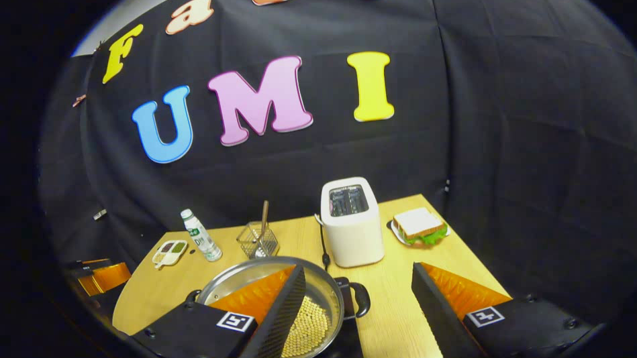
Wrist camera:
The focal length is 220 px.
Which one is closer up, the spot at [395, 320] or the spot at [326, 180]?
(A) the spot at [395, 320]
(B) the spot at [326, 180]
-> (A)
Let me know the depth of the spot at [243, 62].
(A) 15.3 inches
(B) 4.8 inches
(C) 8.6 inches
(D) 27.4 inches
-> (D)
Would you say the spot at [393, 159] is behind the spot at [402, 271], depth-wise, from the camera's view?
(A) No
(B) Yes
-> (B)
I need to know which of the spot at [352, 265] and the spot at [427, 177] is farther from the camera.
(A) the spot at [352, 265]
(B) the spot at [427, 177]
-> (B)
